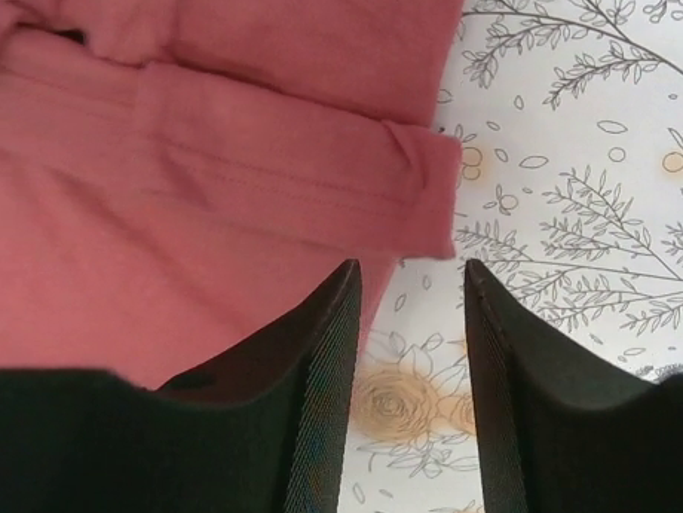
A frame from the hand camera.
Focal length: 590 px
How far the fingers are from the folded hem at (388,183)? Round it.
About 0.06 meters straight-line.
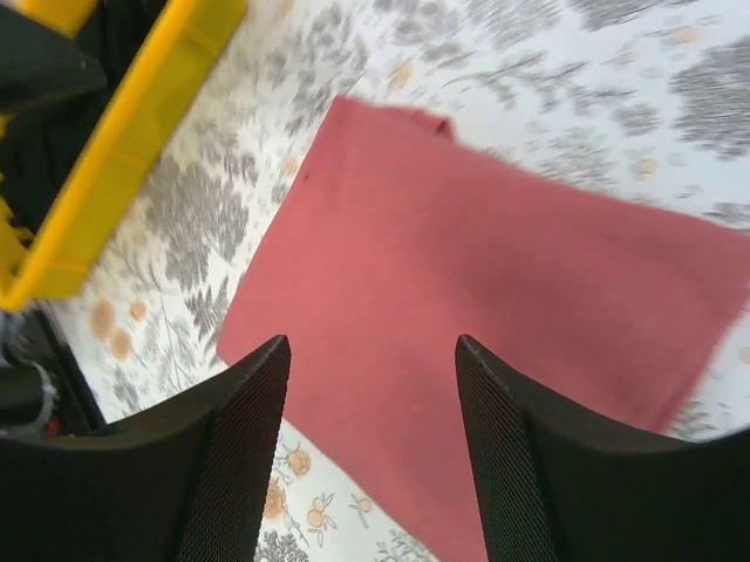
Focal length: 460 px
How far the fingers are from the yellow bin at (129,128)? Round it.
About 0.35 meters straight-line.
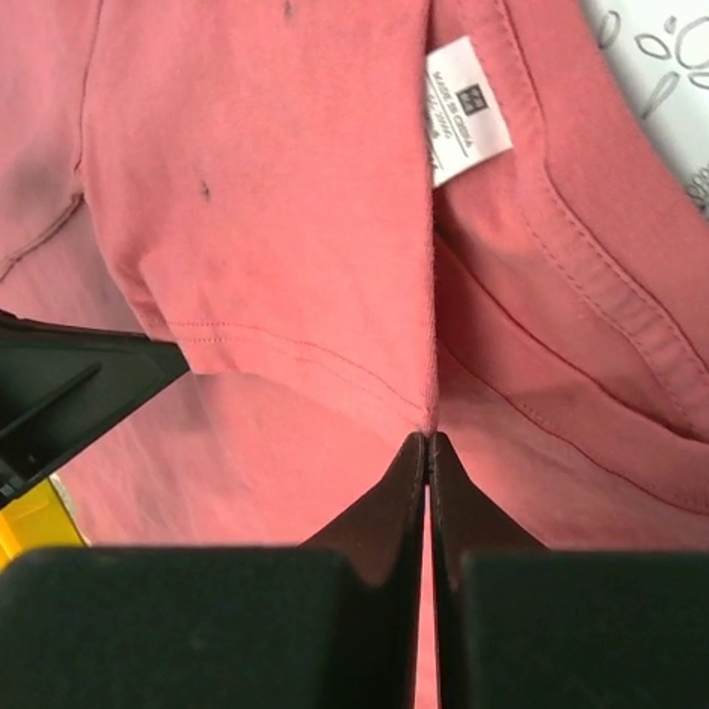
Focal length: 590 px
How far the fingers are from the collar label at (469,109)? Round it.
About 0.08 meters straight-line.
